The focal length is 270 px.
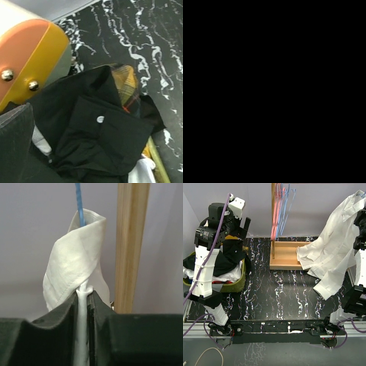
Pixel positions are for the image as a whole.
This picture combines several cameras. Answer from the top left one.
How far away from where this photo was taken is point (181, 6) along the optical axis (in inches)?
22.82

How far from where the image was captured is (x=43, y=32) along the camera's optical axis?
0.469 m

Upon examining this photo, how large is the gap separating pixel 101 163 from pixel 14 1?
41.0 centimetres

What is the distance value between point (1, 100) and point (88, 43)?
0.257m

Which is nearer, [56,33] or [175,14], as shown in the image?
[56,33]

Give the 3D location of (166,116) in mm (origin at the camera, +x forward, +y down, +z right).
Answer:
(548, 51, 154)

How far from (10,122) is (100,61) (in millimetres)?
510

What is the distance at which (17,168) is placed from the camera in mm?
130

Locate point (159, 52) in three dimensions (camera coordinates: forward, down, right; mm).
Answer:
(577, -86, 149)

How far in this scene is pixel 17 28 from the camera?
0.422 m

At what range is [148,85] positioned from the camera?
22.50 inches

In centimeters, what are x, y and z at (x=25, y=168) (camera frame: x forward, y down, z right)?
(36.0, 9.7, -8.3)

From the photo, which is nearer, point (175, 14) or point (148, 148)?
point (148, 148)

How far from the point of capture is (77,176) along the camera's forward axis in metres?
0.378

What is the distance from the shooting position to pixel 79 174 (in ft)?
1.247

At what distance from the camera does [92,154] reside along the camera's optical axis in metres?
0.401

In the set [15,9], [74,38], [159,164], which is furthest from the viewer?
[74,38]

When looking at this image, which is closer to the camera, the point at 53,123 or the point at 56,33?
the point at 53,123

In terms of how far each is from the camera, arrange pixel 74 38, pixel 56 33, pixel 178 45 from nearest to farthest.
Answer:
pixel 56 33 → pixel 178 45 → pixel 74 38

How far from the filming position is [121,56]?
60.4cm

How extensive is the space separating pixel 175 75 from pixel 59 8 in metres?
0.323

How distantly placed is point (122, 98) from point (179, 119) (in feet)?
0.664

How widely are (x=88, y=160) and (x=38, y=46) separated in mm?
212
